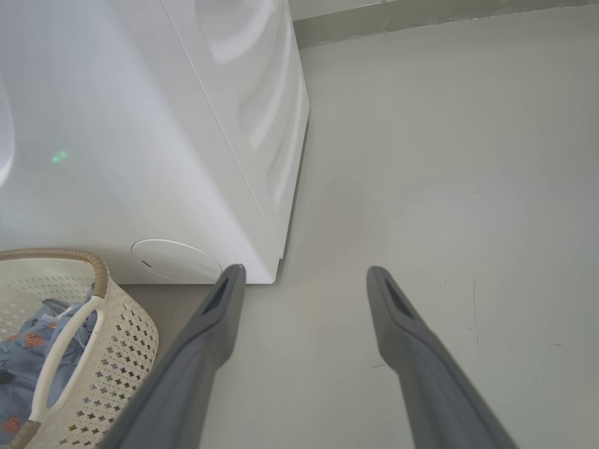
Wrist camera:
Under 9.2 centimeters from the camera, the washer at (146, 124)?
No.
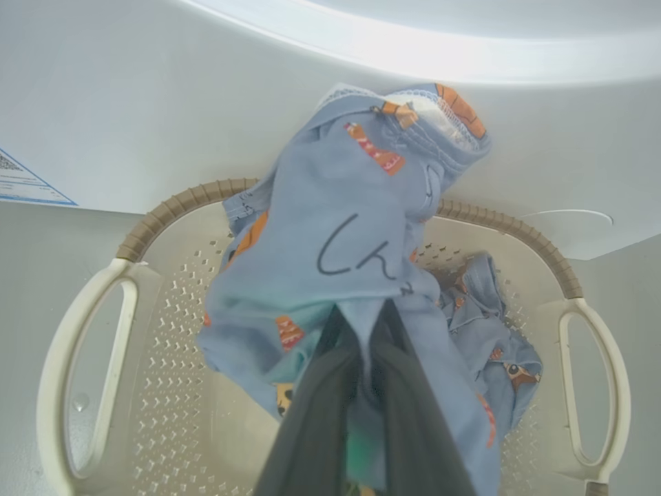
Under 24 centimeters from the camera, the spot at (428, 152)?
Yes.
